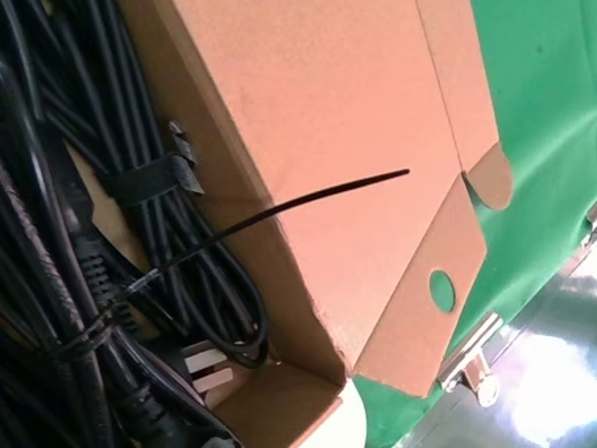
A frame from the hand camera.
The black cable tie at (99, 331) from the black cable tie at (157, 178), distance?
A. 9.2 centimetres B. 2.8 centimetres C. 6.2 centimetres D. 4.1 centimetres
C.
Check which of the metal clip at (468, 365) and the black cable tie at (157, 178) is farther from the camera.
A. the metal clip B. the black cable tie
A.
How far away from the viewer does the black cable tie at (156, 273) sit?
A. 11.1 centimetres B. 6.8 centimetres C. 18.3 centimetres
C.
